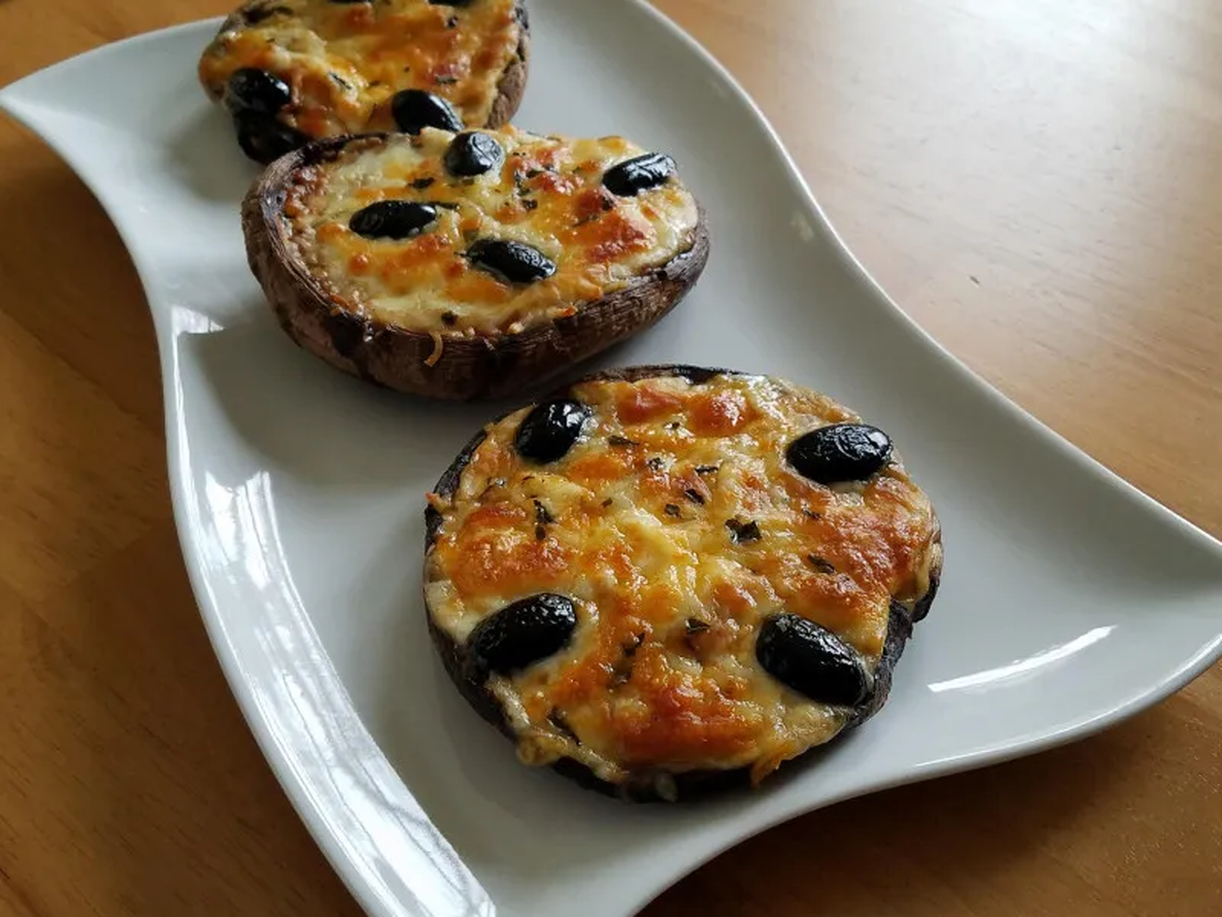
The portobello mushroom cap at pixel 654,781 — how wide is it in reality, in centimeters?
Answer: 8.6
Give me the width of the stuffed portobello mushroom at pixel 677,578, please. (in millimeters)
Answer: 96
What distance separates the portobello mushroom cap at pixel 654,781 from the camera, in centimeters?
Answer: 31.7
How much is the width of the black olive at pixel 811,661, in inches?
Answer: 0.5
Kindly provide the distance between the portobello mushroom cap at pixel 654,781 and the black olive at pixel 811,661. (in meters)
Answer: 0.035
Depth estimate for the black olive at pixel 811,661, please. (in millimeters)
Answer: 323
